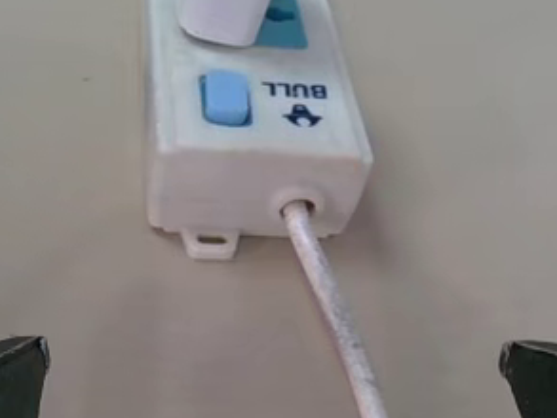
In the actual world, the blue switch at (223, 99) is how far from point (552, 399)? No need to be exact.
distance from the blue switch at (223, 99) to point (552, 399) is roughly 12 centimetres
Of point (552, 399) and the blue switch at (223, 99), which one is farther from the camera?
Between point (552, 399) and the blue switch at (223, 99), the one that lies farther from the camera is the blue switch at (223, 99).
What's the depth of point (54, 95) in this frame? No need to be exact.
The depth of point (54, 95) is 24 centimetres.
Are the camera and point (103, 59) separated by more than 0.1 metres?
Yes.
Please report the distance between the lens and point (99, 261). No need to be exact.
Measured from the camera, point (99, 261) is 21 centimetres away.
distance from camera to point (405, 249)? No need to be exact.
The depth of point (405, 249) is 24 centimetres.
